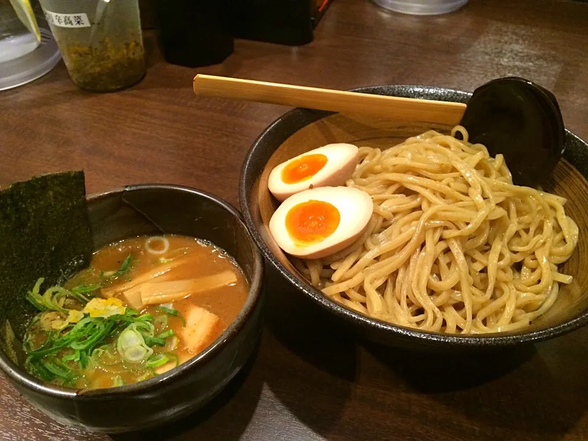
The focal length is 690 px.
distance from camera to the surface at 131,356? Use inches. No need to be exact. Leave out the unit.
12

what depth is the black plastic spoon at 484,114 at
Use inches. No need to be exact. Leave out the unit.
16

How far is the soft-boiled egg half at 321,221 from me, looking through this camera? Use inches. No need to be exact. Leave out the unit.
14

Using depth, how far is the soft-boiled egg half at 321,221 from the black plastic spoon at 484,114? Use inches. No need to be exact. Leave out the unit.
5

